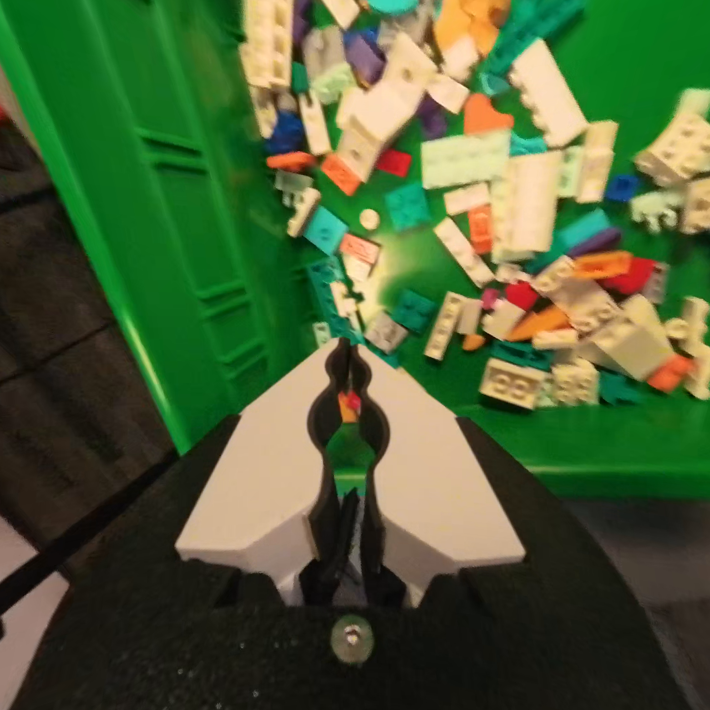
Measured from the camera, the spot at (611, 145) is 0.14 m away.
Along the camera's viewing axis, the green tray near (621, 444) is 0.14 m out.
The spot at (14, 218) is at a depth of 1.15 m.
